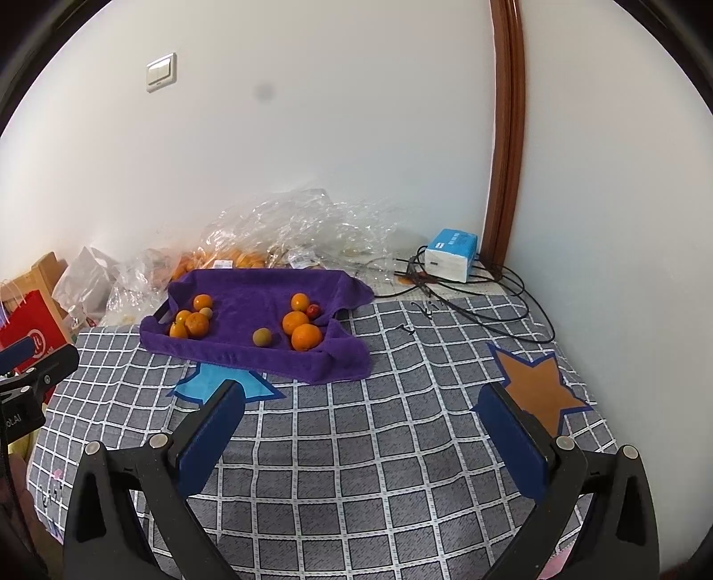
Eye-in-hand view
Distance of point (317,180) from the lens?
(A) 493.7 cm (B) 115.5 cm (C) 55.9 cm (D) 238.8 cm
C
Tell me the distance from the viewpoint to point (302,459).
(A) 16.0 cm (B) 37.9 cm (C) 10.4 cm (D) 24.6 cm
D
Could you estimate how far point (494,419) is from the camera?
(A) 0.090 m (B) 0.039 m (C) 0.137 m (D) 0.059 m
A
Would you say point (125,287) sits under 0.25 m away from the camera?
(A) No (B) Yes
A
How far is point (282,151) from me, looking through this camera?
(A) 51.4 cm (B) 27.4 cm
A
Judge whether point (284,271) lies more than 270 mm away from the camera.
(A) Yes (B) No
A
